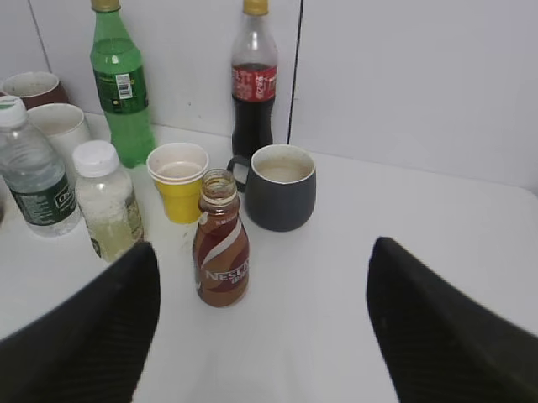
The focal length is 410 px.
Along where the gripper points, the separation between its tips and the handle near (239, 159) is 387 millimeters.
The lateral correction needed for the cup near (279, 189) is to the right.
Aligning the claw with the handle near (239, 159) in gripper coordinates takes 27 millimeters left and 112 millimeters down.
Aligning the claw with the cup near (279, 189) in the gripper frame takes 20 millimeters right and 123 millimeters down.
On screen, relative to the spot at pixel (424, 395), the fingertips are higher.
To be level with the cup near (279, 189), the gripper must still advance 322 millimeters.
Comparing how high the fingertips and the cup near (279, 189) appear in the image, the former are lower.
